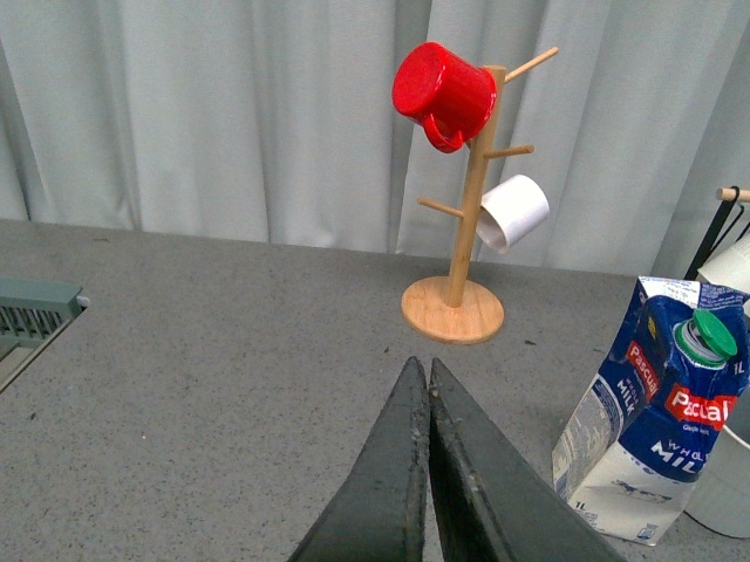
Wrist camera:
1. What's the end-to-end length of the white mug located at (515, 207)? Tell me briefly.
About 3.7 inches, I think.
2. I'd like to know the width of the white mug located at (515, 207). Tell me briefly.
Around 2.4 inches across.
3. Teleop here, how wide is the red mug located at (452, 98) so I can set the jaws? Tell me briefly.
Somewhere near 3.7 inches.
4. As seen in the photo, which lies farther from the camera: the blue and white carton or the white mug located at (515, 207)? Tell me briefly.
I think the white mug.
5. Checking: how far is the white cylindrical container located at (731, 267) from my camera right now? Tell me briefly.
Around 20.3 inches.
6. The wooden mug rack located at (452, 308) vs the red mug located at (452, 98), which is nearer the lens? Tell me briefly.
The red mug is the nearer one.
